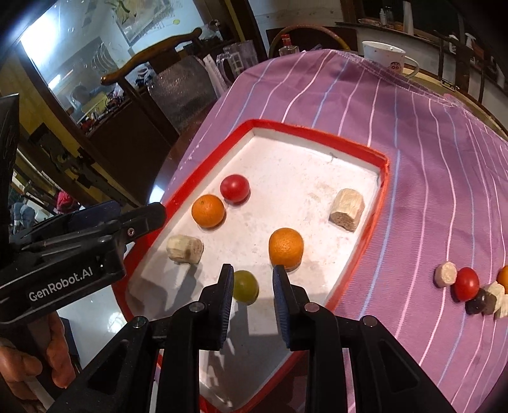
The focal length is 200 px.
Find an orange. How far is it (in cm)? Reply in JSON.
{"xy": [207, 211], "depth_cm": 19.7}
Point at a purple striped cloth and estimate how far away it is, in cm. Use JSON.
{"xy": [297, 88], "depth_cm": 28.1}
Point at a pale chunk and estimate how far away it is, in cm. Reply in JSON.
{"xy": [348, 207], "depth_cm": 15.5}
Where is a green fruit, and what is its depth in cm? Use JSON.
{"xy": [246, 290], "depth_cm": 15.3}
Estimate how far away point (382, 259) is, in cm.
14.5
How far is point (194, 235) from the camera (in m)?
0.22
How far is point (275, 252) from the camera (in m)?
0.15
